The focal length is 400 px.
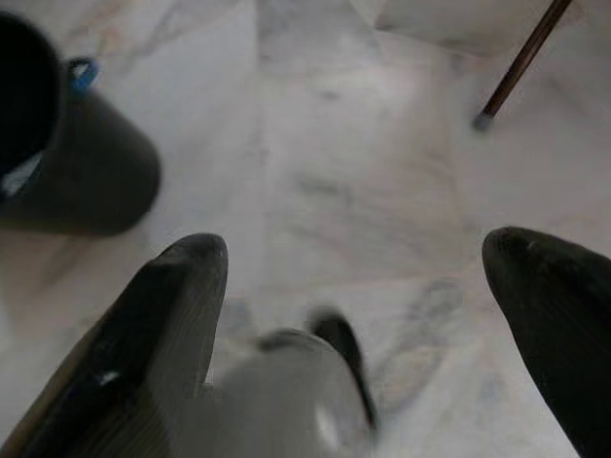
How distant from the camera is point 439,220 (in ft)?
2.19

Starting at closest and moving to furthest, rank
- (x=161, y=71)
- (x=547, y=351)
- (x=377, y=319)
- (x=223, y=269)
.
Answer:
(x=547, y=351), (x=223, y=269), (x=377, y=319), (x=161, y=71)

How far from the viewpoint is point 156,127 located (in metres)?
0.80

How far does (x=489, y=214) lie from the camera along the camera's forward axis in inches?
25.95

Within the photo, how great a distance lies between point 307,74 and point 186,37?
28.4cm

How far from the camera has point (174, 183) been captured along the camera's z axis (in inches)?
30.43

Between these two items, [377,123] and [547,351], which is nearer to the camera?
[547,351]

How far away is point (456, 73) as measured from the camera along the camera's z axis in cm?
71.3

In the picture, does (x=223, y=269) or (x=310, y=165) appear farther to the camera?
(x=310, y=165)

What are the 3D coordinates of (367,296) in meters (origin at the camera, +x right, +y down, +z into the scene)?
(0.102, 0.111, 0.661)

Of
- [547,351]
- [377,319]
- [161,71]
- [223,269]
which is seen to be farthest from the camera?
[161,71]

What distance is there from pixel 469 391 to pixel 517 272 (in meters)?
0.62

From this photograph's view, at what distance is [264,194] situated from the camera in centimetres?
72.0

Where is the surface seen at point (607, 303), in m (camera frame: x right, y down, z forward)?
(0.046, 0.012, 0.061)

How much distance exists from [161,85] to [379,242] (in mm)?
551

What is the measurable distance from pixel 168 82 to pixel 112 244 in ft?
1.17

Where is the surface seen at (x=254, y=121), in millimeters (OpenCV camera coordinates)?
(-98, -206, 751)

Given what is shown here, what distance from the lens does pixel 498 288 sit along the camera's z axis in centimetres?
9.5

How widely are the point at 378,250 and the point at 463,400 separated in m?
0.27

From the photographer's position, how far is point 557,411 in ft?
0.25

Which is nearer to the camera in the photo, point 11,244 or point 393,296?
point 393,296

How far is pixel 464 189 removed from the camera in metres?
0.67

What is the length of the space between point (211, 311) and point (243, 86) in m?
0.75
